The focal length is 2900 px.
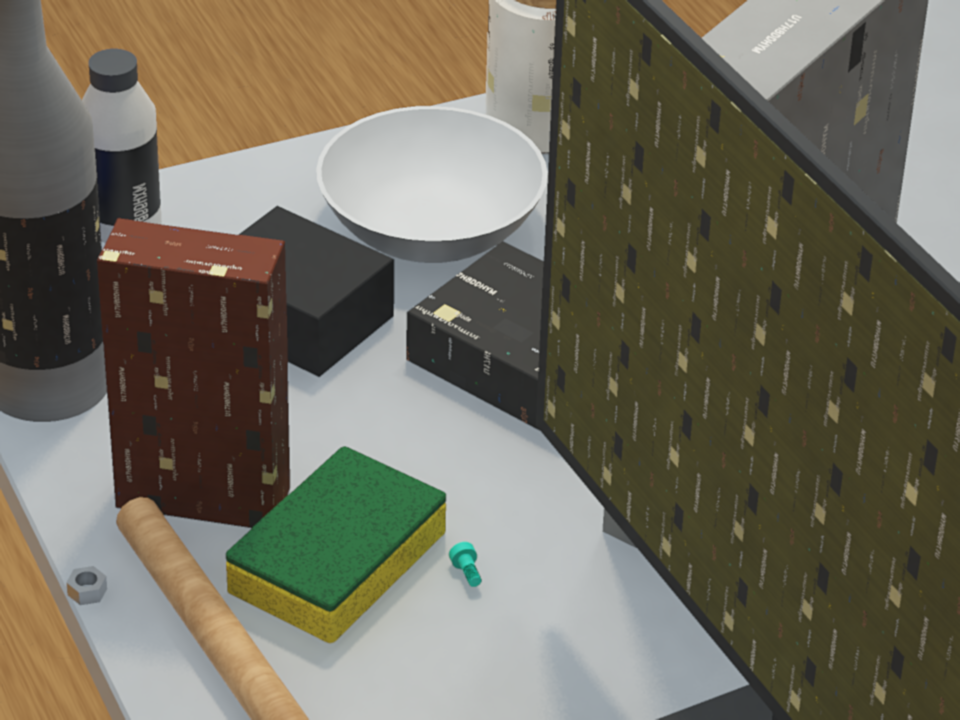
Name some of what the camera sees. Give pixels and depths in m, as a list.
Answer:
- box (196, 370): 1.587 m
- bottle (123, 141): 1.809 m

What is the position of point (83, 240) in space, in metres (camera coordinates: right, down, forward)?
(-0.226, -0.068, 1.657)

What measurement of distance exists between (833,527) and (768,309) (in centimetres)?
10.2

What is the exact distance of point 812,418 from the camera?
4.238ft

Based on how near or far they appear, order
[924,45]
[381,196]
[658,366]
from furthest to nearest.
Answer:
[924,45] → [381,196] → [658,366]

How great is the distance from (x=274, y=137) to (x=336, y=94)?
0.337ft

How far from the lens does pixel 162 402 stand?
1.606m

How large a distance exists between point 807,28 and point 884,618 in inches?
14.63

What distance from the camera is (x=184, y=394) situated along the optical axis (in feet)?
5.247

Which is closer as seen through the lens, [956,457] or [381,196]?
[956,457]

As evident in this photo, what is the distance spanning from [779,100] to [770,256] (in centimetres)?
21.4

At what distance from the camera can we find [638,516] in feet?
4.884

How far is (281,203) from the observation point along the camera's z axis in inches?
74.70

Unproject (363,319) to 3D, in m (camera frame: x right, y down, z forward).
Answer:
(-0.071, -0.025, 1.776)

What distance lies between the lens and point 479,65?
3.148 metres

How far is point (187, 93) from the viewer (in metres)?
3.093

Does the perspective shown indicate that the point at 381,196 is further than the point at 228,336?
Yes

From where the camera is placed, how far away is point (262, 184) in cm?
191.3
